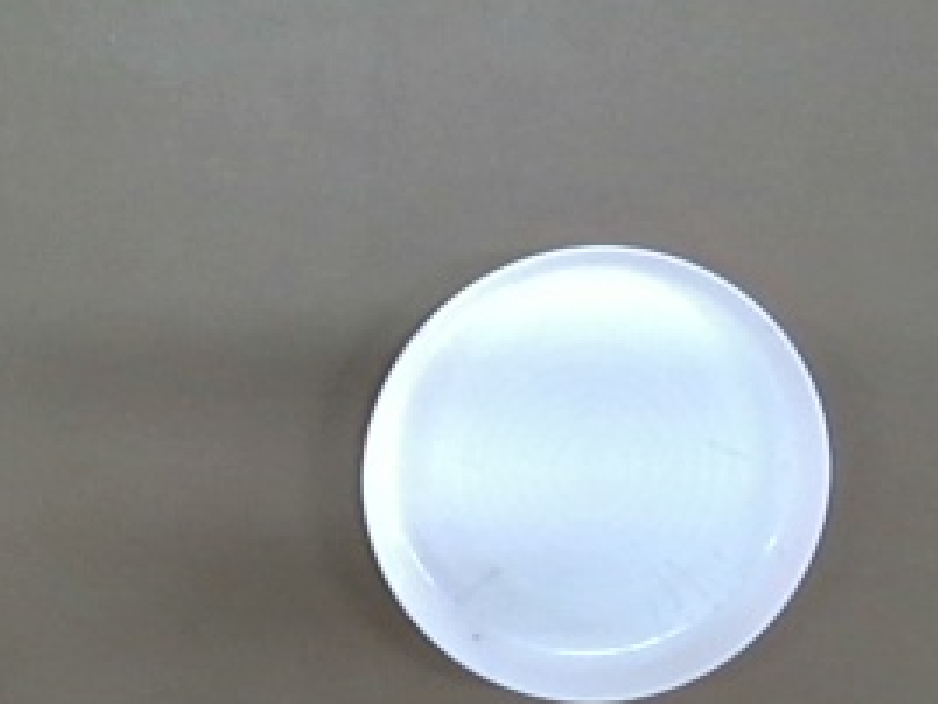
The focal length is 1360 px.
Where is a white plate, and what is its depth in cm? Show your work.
Position in the image: (596, 474)
Edges: (365, 474), (827, 474)
Apparent span = 827 − 365 = 462 px
True span ≈ 18.3 cm
Distance from the camera = focal length × true span / apparent span = 1360 × 18.3 / 462 = 53.9 cm
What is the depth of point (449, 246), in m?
0.538
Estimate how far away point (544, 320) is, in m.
0.537
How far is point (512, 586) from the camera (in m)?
0.555
